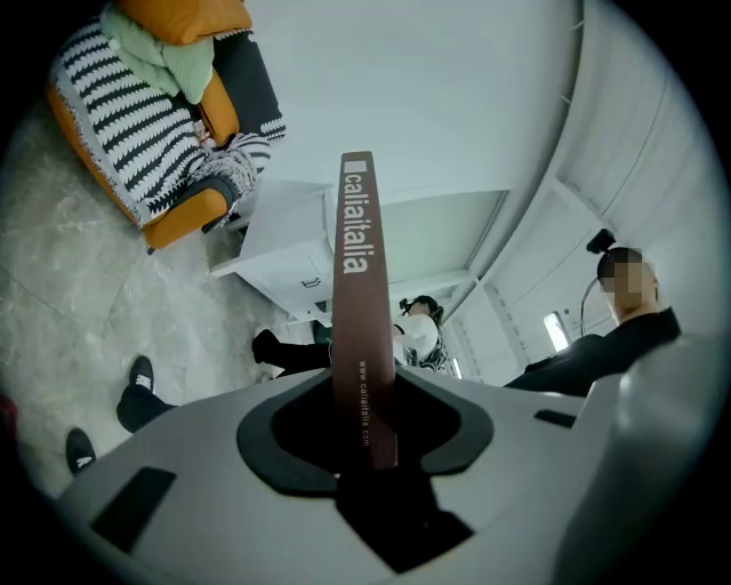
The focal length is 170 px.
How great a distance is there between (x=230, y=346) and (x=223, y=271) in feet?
1.497

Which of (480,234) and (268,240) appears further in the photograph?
(480,234)

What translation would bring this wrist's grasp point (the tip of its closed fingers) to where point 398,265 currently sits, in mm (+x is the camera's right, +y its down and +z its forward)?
(471, -344, 2124)

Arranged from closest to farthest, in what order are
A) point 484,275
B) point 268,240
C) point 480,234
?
point 268,240
point 480,234
point 484,275

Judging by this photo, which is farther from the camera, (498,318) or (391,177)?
(498,318)

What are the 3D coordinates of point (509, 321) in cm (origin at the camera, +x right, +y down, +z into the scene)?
(223.5, 51.6, 210.2)

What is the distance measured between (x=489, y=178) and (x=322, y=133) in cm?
135.9

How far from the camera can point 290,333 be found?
1.690 m

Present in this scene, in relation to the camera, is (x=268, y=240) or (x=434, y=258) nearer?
(x=268, y=240)

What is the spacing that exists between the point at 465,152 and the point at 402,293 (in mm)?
2003

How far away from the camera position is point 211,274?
2.719 ft

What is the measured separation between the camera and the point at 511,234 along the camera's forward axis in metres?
1.736

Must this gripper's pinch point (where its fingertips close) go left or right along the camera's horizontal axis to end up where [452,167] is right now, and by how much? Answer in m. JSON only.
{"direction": "right", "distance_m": 0.664}

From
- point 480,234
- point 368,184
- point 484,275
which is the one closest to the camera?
point 368,184

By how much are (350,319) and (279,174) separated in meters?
1.153

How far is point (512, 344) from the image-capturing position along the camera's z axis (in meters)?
1.964

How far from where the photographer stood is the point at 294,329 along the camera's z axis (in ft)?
5.866

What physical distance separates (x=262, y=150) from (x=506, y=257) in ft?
8.875

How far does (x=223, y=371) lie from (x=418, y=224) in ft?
6.538

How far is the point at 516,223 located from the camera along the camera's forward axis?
5.161 ft

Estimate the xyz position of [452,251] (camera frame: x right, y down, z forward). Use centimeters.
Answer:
(125.7, -49.2, 218.9)

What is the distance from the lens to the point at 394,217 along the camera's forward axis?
154.5 centimetres

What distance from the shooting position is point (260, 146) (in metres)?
0.557

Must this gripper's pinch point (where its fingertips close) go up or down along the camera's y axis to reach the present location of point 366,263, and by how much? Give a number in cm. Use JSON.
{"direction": "up", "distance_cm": 6.9}

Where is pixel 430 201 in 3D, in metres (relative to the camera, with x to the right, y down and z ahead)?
(0.632, -0.796, 1.437)

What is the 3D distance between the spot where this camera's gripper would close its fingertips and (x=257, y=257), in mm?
917

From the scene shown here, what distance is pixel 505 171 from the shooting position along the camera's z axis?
41.70 inches
